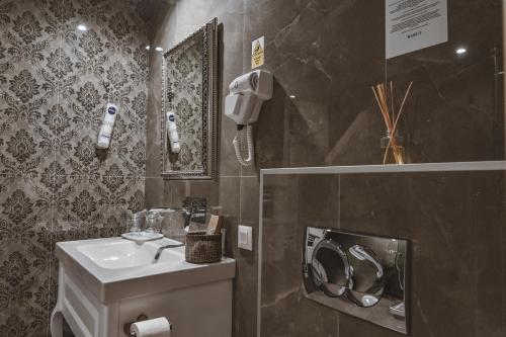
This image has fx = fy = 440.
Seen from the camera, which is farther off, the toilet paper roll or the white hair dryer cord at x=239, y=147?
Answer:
white hair dryer cord
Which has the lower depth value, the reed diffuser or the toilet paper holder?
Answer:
reed diffuser
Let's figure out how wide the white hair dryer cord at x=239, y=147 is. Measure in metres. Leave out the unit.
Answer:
0.07
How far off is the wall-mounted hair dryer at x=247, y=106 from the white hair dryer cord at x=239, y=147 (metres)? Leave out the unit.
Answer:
0.16
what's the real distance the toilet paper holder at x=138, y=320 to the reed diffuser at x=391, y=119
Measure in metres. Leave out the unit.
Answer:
0.94
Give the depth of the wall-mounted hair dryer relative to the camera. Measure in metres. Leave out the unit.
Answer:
1.51
